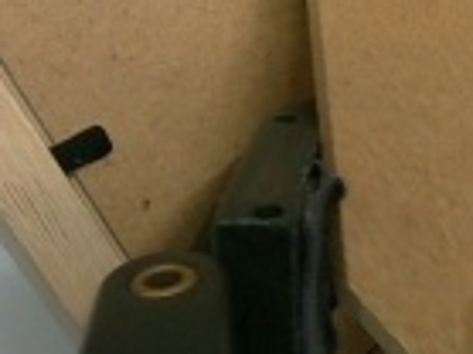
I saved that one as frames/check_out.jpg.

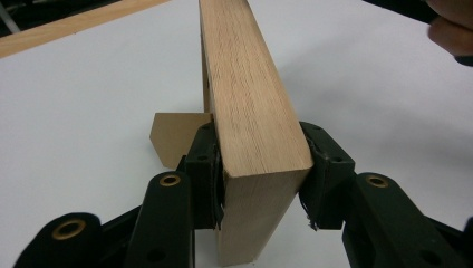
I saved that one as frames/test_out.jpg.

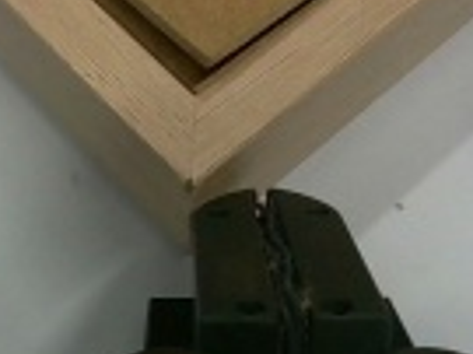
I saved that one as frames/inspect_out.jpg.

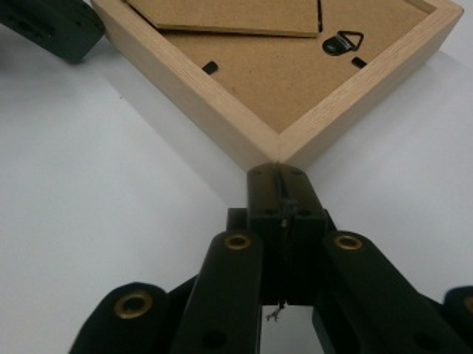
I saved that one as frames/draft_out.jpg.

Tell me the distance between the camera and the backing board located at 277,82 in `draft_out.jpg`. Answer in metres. 0.129 meters
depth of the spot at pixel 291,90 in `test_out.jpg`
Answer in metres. 0.270 meters
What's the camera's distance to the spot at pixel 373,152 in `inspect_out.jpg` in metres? 0.129 meters
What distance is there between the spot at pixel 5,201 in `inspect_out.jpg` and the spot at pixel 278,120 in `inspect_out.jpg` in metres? 0.052 meters
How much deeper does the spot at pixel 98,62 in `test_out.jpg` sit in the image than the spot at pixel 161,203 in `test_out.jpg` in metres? 0.226 meters
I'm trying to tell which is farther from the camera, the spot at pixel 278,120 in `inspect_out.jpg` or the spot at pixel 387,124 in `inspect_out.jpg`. the spot at pixel 387,124 in `inspect_out.jpg`
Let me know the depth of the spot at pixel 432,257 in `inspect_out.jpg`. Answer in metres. 0.122 meters
